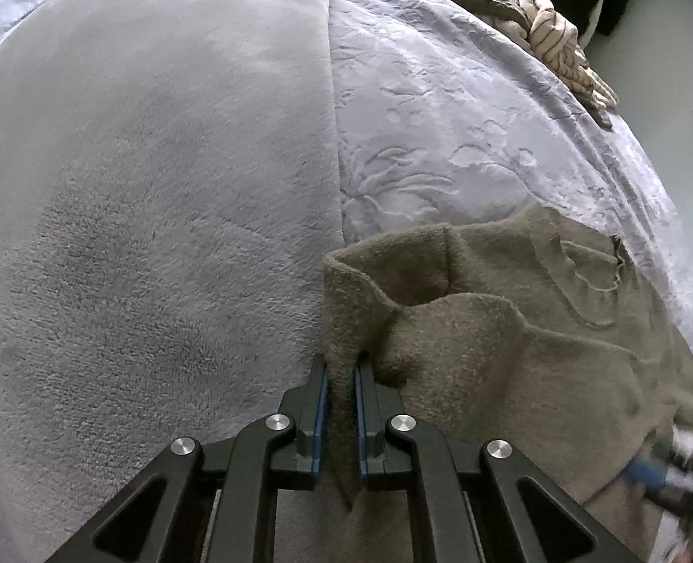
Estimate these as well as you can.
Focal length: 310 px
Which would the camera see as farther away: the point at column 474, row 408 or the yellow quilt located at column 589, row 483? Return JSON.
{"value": null}
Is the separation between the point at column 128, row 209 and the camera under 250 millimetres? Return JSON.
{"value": true}
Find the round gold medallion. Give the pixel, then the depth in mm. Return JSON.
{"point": null, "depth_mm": null}
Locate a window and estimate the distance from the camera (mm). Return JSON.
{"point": null, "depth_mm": null}
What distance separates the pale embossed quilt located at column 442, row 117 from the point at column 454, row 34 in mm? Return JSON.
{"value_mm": 184}
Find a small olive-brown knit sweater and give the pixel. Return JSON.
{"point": [517, 342]}
